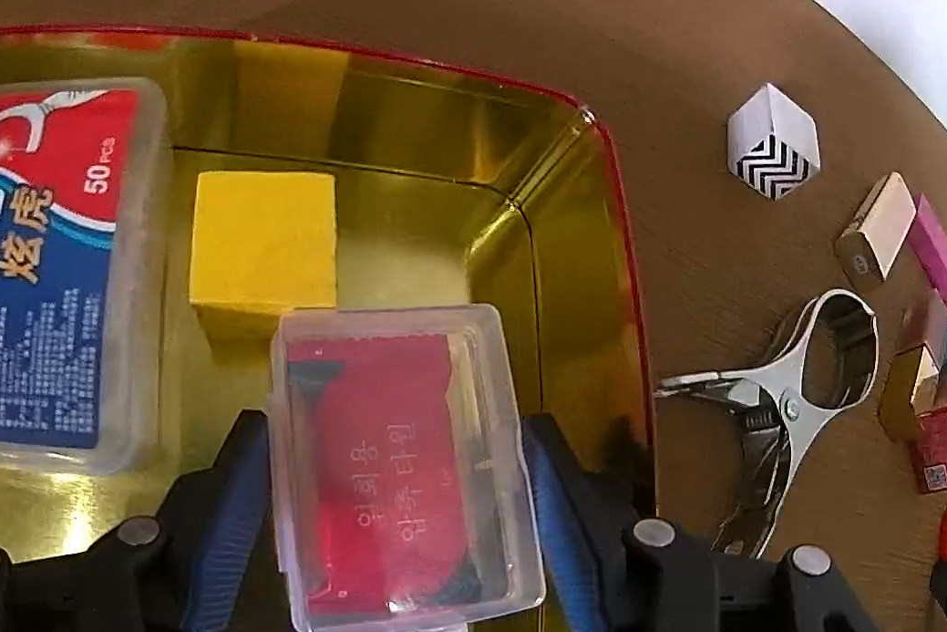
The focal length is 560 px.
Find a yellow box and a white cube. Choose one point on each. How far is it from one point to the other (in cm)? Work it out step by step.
Yellow box: pixel (260, 229), depth ~ 11.6 cm
White cube: pixel (771, 134), depth ~ 17.0 cm
Difference in the image plane ~ 17.3 cm
Depth difference = 17.0 - 11.6 = 5.4 cm
Straight-line distance = sqrt(difference in the image plane**2 + depth difference**2) = sqrt(17.3**2 + 5.4**2) = 18.1 cm
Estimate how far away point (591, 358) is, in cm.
12.0
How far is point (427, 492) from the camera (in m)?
0.099
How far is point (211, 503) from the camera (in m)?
0.079
